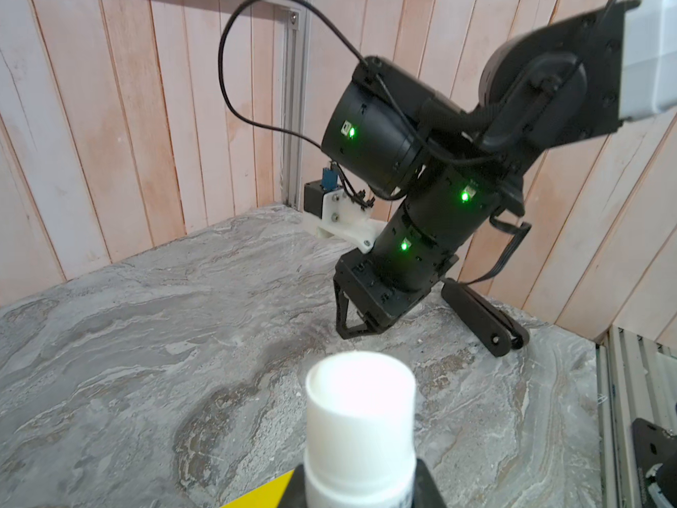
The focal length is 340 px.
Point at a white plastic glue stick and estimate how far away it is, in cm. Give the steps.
Pixel: (359, 456)
Edges: (304, 465), (414, 465)
Size in the image = 414 - 304 = 110 px
True size ~ 2.4 cm
Distance from the camera = focal length * true size / size in the image = 340 * 2.4 / 110 = 7.4 cm
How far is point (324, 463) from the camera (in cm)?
7.1
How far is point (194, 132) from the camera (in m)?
0.61
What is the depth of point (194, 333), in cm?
45.1
